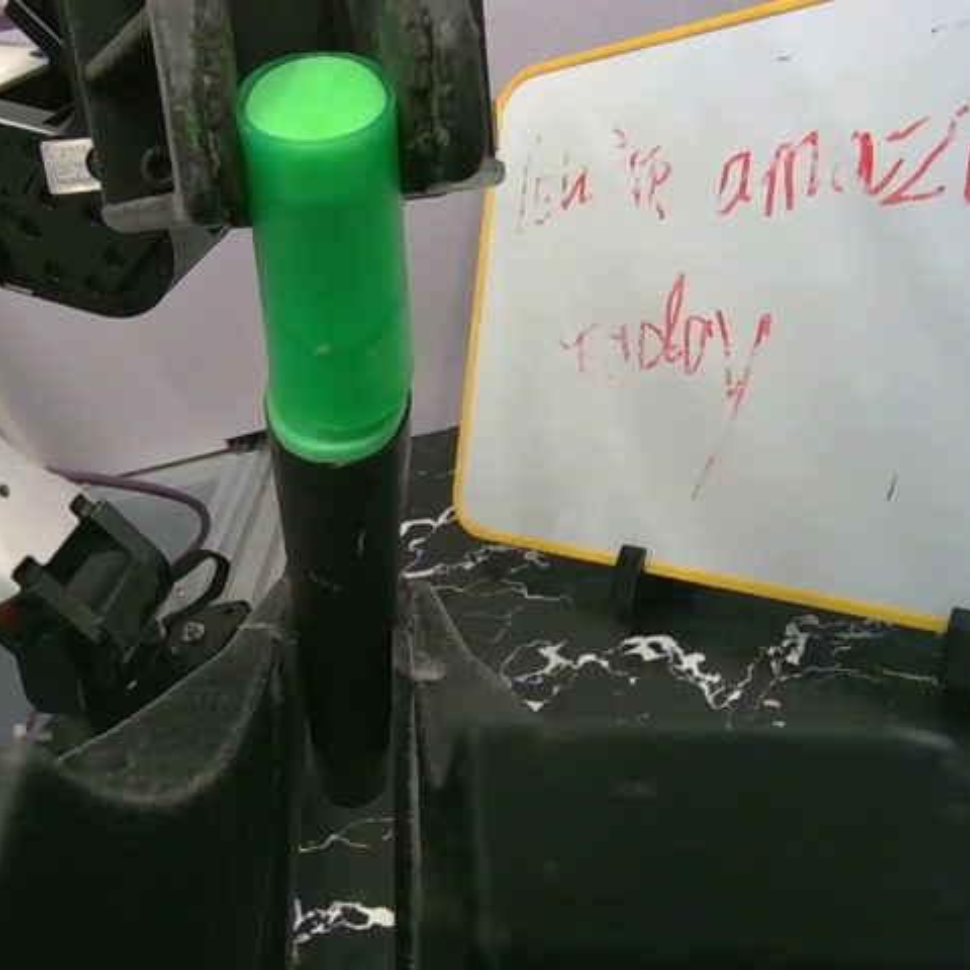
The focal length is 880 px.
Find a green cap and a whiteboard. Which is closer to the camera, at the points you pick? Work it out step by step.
Green cap: pixel (318, 110), depth ≈ 7.4 cm
Whiteboard: pixel (859, 328), depth ≈ 38.1 cm
Depths: 7.4 < 38.1
Answer: green cap
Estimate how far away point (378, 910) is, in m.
0.382
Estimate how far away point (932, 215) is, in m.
0.361
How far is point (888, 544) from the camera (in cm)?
37.1
